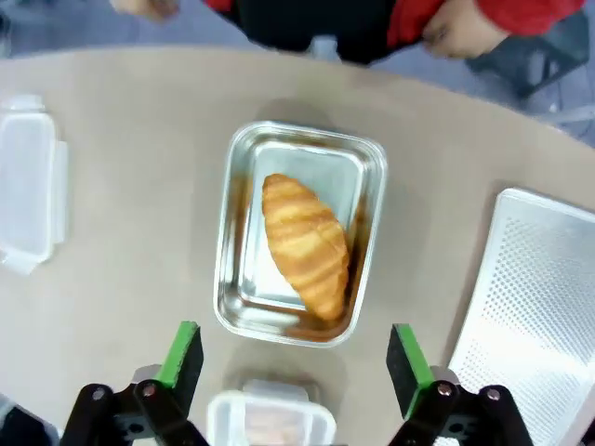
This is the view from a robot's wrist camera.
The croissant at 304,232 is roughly 6.4 centimetres across.
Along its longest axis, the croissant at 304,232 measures 13.9 centimetres.
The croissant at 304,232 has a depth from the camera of 28.0 centimetres.
